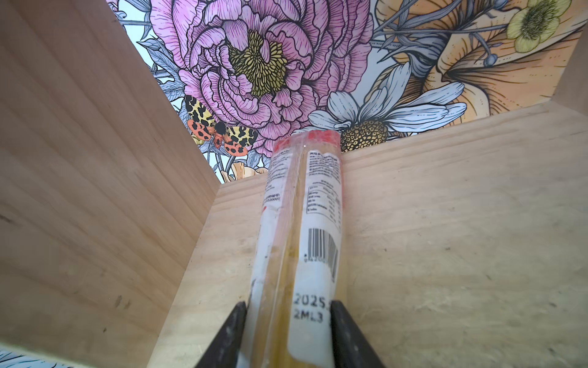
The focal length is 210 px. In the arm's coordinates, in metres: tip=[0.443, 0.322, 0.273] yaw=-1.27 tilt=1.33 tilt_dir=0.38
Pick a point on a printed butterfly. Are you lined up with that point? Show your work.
Printed butterfly: at (237, 137)
Spot straight below the gripper: (311, 344)
Gap right in the image ≈ -0.133 m
Gap up in the image ≈ 0.376 m
Image right, in the arm's axes = (cos(yaw), sin(yaw)) = (cos(-1.27), sin(-1.27)) = (0.296, -0.955)
Image up, in the arm's axes = (-sin(yaw), cos(yaw)) = (0.955, 0.296)
Move = gap right × image right + gap up × image up = -0.133 × (0.296, -0.955) + 0.376 × (0.955, 0.296) = (0.320, 0.238) m
New position = tip + move = (0.443, 0.322) + (0.320, 0.238) = (0.763, 0.560) m
Length of the move = √(0.320² + 0.238²) = 0.399 m
Lined up (within 0.02 m)? 0.399 ≥ 0.02, so no
